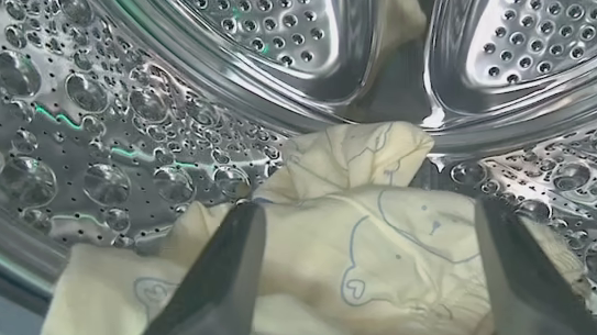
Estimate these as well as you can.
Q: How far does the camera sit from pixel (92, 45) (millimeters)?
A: about 355 millimeters
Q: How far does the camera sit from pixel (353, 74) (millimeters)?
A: about 429 millimeters
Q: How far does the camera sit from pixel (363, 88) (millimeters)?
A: about 433 millimeters
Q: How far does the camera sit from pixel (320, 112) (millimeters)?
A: about 449 millimeters
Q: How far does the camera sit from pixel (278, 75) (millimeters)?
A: about 443 millimeters
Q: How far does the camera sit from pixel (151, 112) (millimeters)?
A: about 370 millimeters
